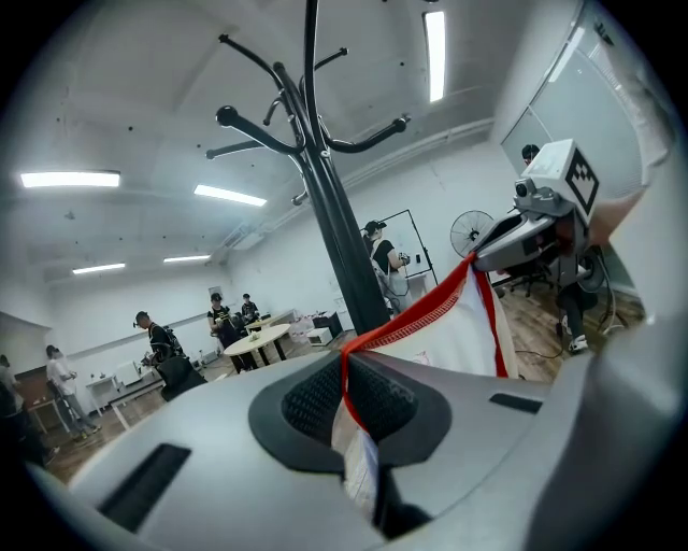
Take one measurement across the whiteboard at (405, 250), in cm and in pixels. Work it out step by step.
Actual size ≈ 90.3 cm
Edge pixels: (393, 215), (414, 275)
Apparent size = sqrt((414 - 393)^2 + (275 - 215)^2) = 64 px
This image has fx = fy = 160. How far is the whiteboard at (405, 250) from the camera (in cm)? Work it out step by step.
Depth = focal length * actual size / apparent size = 160 * 90.3 / 64 = 225.8 cm
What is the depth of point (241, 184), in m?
2.717
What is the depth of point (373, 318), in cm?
19.7
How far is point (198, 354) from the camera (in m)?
3.491
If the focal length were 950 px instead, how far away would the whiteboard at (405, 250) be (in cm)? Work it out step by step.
Depth = focal length * actual size / apparent size = 950 * 90.3 / 64 = 1340.4 cm
